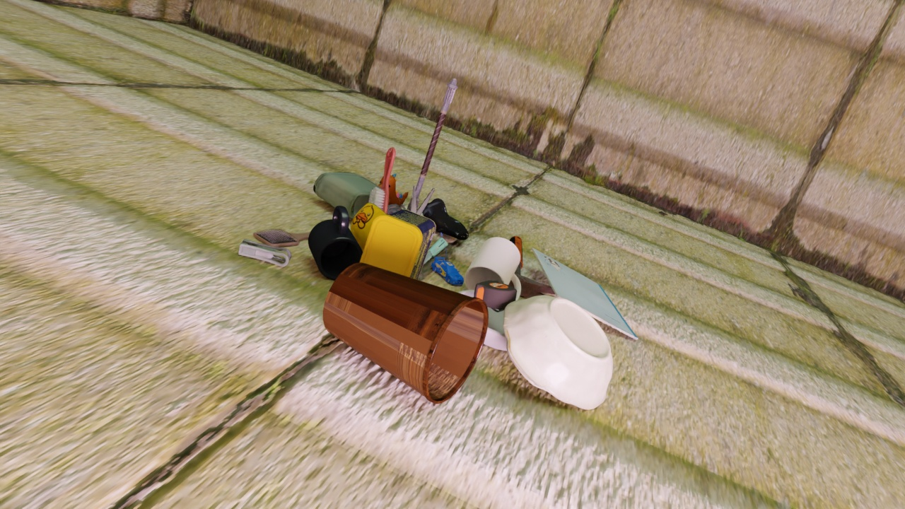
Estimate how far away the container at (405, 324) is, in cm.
79.2
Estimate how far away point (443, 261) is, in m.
1.147
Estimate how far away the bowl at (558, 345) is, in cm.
91.3
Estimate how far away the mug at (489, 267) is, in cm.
113.5
